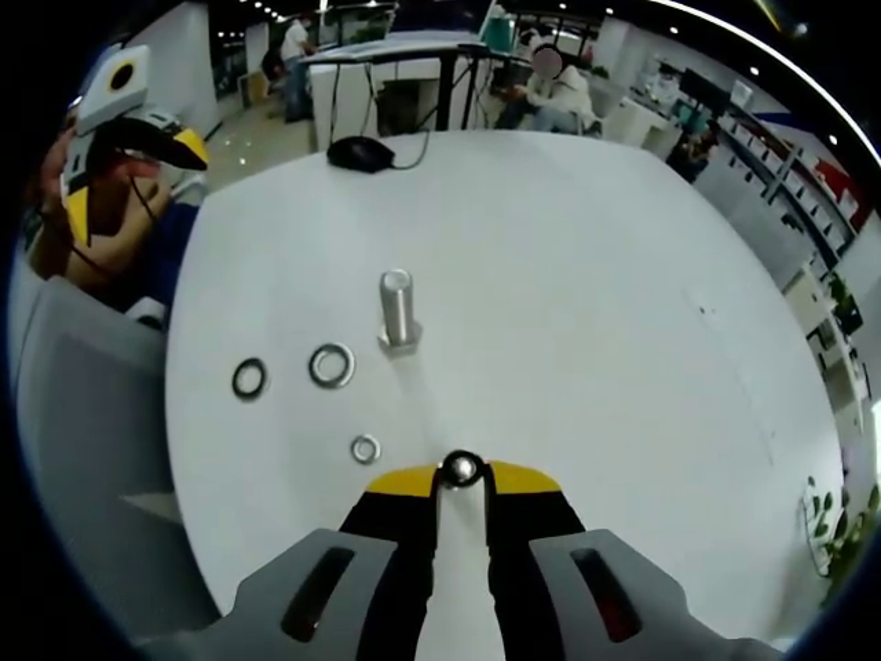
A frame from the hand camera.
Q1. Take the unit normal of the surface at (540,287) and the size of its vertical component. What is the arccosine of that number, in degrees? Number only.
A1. 0

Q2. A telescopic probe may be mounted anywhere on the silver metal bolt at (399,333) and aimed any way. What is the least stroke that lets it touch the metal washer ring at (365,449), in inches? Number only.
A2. 2.5

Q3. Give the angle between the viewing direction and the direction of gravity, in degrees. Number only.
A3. 31

